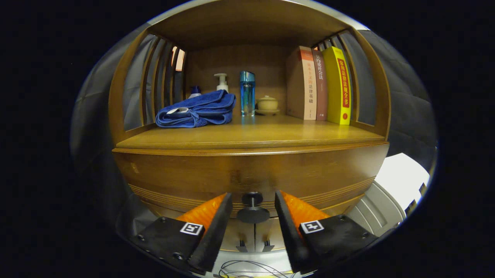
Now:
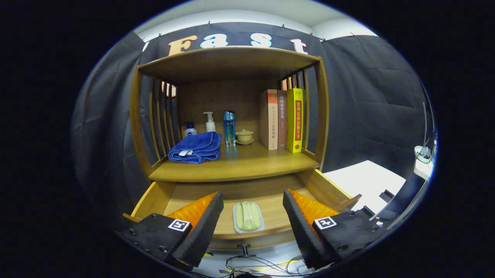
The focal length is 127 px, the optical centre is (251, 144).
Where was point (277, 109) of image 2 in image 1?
[314, 67]
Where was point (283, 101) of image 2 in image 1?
[320, 60]
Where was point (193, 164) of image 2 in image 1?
[186, 128]
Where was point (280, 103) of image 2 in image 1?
[316, 62]
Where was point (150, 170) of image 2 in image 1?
[122, 137]
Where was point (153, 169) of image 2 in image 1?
[127, 136]
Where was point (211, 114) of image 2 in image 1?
[224, 77]
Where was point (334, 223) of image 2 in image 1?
on the gripper
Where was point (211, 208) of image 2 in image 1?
on the gripper
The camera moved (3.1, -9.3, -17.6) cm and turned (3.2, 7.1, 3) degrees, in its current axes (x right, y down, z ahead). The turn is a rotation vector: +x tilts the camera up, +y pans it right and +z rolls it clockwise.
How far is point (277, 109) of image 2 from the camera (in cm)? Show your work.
In image 1: (314, 67)
Lens distortion: too large to triangulate
Estimated depth ≈ 48.5 cm
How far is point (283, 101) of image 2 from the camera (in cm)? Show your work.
In image 1: (320, 60)
Lens distortion: too large to triangulate
Estimated depth ≈ 47.9 cm
